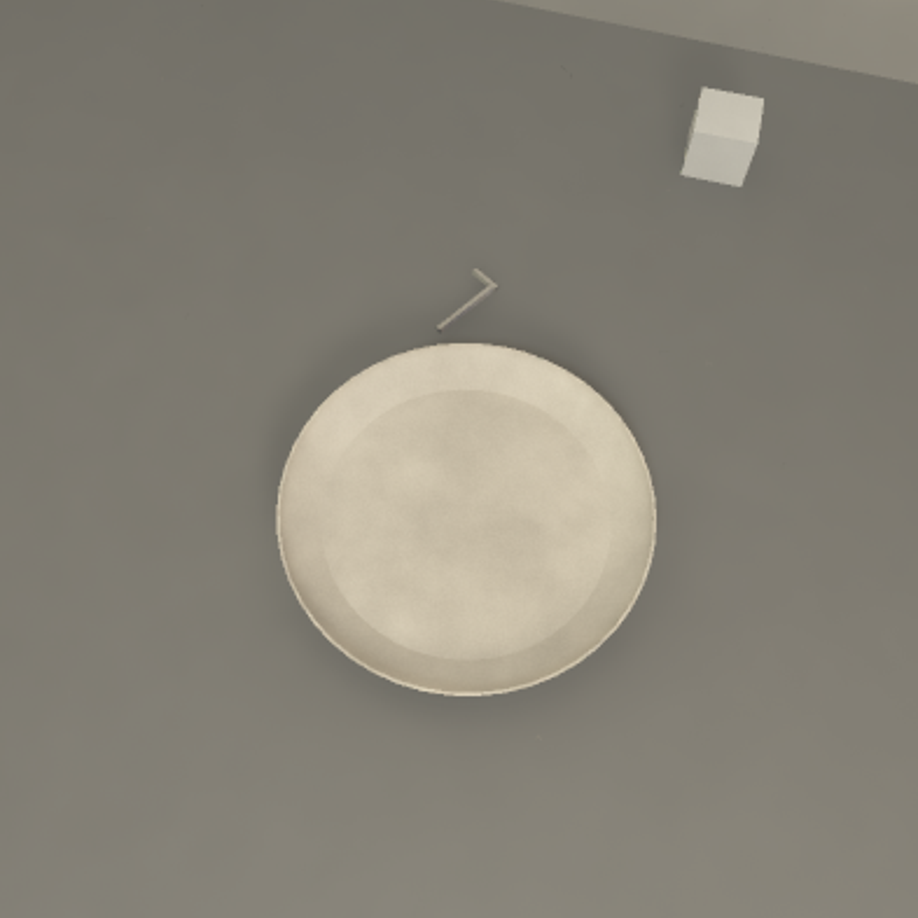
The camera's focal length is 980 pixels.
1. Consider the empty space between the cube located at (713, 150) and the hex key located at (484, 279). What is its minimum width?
11 centimetres
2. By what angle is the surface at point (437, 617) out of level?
0 deg
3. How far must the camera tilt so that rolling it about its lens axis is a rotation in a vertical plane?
64 deg
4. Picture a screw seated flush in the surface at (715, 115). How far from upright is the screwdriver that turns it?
0 deg
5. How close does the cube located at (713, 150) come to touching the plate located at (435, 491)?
13 centimetres
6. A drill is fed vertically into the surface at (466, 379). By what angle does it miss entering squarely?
25 deg
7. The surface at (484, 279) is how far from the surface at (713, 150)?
12 centimetres
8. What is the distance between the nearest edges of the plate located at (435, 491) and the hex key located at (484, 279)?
2 centimetres
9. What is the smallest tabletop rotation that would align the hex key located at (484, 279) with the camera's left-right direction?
44 deg
